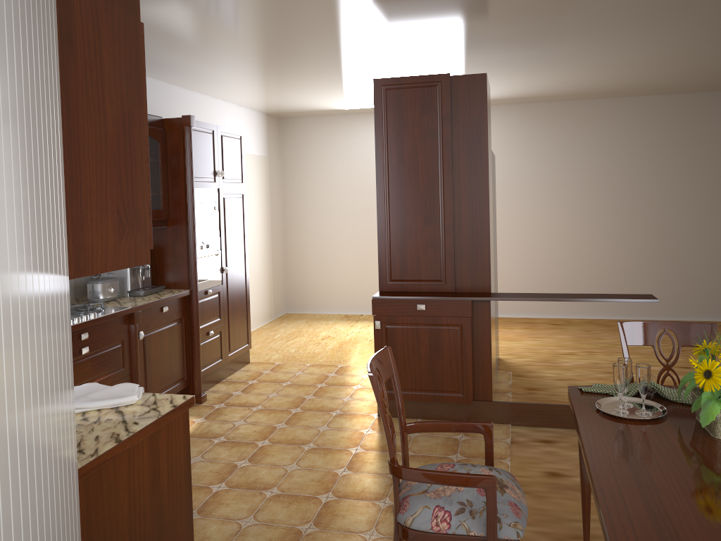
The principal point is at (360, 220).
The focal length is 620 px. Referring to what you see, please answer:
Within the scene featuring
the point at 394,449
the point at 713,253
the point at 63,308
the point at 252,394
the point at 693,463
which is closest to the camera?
the point at 63,308

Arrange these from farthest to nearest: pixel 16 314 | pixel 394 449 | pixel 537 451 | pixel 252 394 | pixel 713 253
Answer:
pixel 713 253 > pixel 252 394 > pixel 537 451 > pixel 394 449 > pixel 16 314

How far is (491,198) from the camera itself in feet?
13.9

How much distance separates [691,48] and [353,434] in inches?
143

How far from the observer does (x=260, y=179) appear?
7158 mm

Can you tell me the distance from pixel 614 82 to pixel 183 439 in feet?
17.5

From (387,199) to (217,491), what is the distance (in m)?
2.00

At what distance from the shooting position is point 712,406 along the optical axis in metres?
1.64

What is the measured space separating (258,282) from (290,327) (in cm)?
63

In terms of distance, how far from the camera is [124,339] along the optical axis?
3697mm

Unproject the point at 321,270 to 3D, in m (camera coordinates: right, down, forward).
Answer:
(-0.49, 0.63, 7.76)

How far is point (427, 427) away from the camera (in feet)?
6.71

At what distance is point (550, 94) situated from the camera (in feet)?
21.2

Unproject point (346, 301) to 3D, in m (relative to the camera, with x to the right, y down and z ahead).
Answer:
(-0.17, 1.00, 7.70)

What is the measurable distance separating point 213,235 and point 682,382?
144 inches

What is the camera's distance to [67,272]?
1346mm

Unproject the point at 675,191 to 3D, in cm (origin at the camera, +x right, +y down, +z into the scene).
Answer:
(342, -32, 675)

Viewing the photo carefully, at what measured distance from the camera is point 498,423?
3.86 m

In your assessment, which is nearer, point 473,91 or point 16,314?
point 16,314

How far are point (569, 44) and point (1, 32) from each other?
4.09 meters

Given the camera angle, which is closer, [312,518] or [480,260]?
[312,518]

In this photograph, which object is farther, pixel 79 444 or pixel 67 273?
pixel 79 444

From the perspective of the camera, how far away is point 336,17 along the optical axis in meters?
3.50
